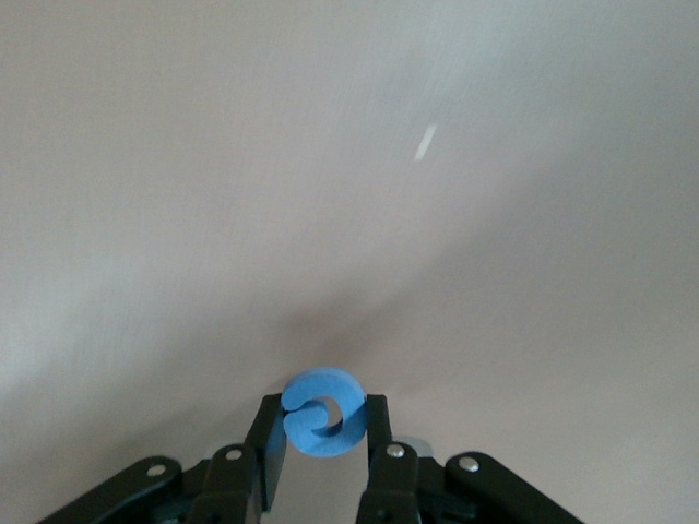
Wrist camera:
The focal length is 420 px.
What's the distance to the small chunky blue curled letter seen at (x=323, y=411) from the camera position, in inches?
That's 5.8in.
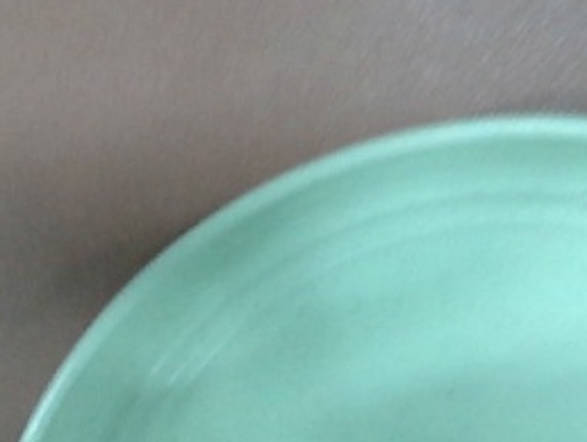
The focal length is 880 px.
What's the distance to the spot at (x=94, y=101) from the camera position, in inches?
That's 6.9in.
